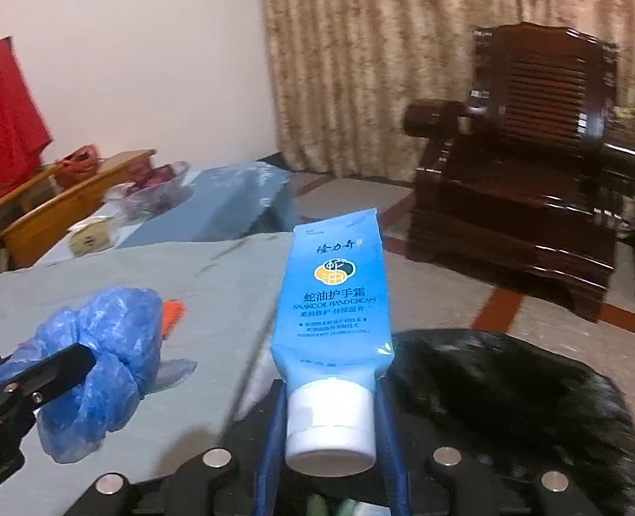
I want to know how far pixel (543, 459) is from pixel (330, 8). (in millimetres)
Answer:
roughly 2479 mm
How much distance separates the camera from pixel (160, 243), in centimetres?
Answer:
roughly 71.3 cm
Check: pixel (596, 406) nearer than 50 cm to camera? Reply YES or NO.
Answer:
YES
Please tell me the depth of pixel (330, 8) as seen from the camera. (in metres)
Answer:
roughly 1.944 m
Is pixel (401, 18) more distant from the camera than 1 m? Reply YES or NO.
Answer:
YES
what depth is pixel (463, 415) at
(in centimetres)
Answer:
roughly 33.0 cm
